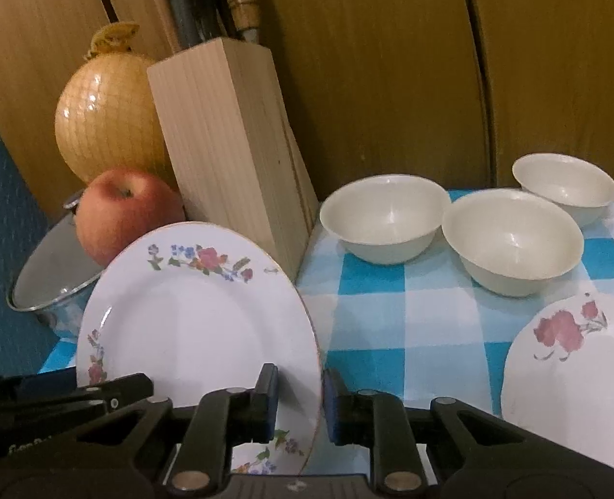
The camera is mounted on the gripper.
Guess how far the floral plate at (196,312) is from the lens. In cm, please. About 17.6 cm
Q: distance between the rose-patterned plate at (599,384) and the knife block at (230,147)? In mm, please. About 310 mm
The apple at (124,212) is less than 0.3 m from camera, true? Yes
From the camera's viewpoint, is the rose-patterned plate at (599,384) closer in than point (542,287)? Yes
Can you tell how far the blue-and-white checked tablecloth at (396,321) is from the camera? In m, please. About 0.262 m
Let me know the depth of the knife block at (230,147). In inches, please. About 10.4 in
